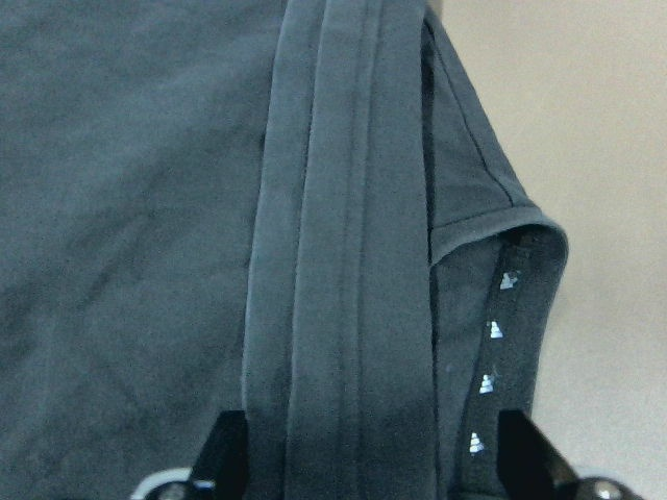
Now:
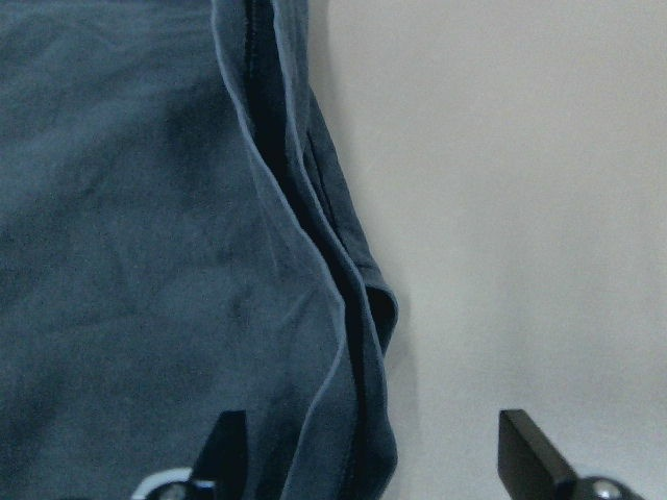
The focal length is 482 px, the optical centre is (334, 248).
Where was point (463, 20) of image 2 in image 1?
out of view
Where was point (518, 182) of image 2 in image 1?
out of view
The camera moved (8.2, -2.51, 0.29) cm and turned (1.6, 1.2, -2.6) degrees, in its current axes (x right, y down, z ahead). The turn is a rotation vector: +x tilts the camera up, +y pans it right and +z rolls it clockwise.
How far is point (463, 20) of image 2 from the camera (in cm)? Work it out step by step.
Match in image 1: out of view, so can't triangulate
Depth ≈ 30.6 cm
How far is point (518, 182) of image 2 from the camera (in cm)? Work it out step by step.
Match in image 1: out of view, so can't triangulate
Depth ≈ 25.2 cm
